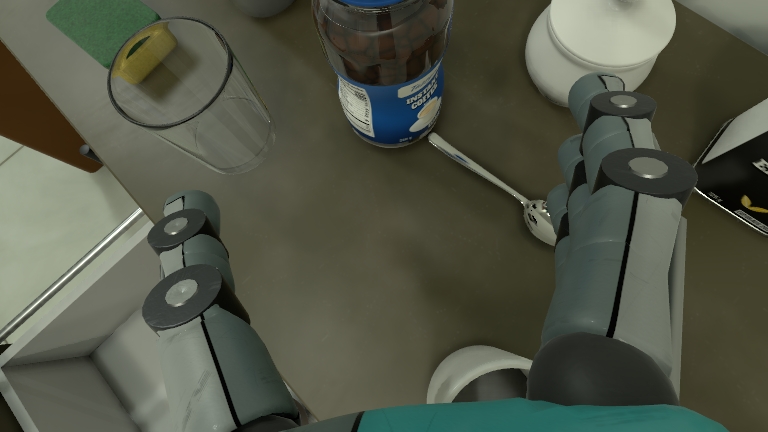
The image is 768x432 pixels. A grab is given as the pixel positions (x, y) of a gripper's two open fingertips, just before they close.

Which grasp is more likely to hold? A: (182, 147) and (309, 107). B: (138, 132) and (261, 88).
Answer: B

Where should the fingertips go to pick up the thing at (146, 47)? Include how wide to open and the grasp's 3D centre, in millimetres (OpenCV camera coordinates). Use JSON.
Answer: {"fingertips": [[146, 141], [243, 54]], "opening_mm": 90, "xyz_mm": [-131, -83, 256]}

